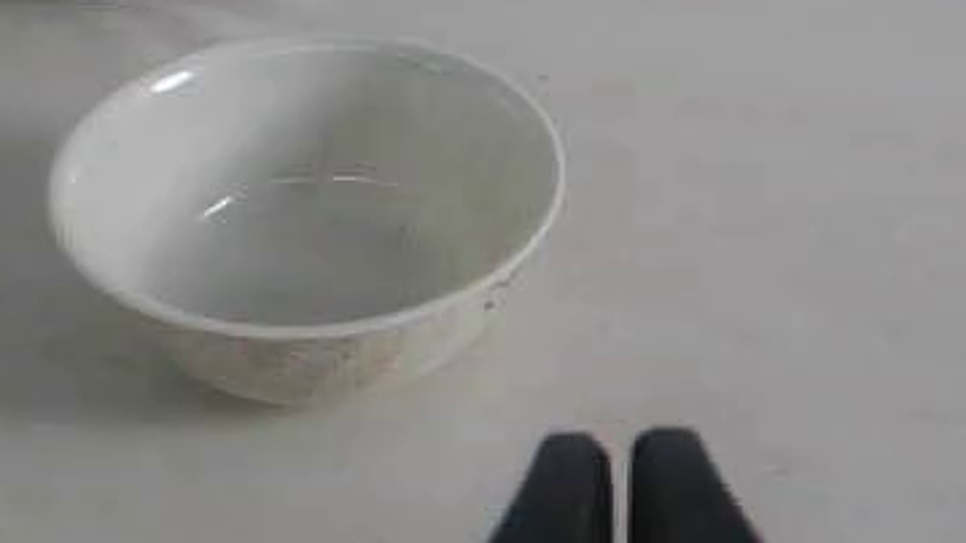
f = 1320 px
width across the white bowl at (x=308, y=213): 12 centimeters.
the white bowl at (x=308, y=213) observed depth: 40 centimeters.
